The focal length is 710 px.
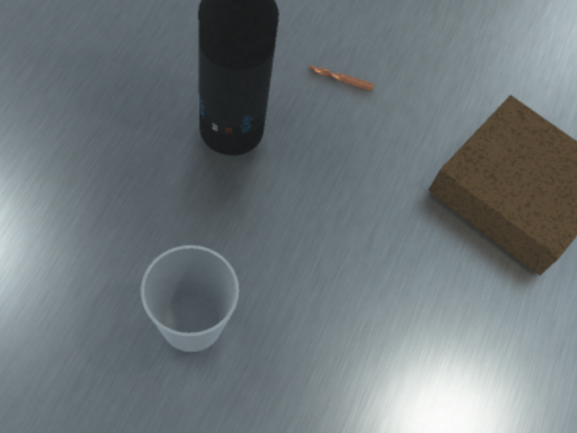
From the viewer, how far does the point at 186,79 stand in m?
0.869

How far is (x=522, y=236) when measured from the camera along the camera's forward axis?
30.33 inches

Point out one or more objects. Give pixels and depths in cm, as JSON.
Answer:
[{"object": "bottle", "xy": [236, 37], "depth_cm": 65.7}, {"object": "box", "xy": [526, 184], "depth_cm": 79.2}, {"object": "cup", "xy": [190, 295], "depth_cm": 73.4}]

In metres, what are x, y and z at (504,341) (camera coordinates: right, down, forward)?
(0.227, 0.133, 0.752)

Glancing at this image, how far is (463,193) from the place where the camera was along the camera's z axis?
790mm

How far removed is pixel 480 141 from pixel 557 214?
0.116 metres

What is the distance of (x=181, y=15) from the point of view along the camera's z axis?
36.01 inches

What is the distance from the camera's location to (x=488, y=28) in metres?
0.957

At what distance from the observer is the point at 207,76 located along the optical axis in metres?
0.719

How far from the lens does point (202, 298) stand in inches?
28.89

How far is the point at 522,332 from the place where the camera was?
76.0 cm

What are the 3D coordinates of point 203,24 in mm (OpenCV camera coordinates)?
(-79, -177, 665)
